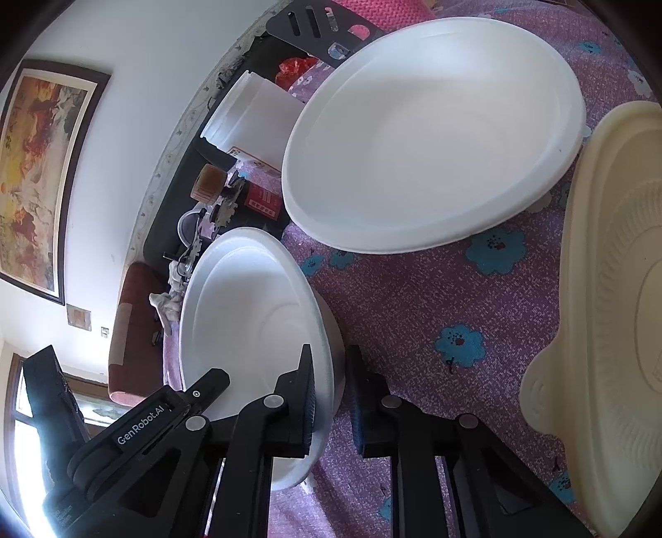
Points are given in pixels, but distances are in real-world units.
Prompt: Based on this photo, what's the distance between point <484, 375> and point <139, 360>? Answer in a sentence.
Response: The 3D distance between point <484, 375> and point <139, 360> comes to 59.7 inches.

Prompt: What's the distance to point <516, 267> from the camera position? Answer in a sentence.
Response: Point <516, 267> appears at a camera distance of 3.5 inches.

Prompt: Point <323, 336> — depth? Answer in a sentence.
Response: Looking through the camera, point <323, 336> is about 3.6 inches away.

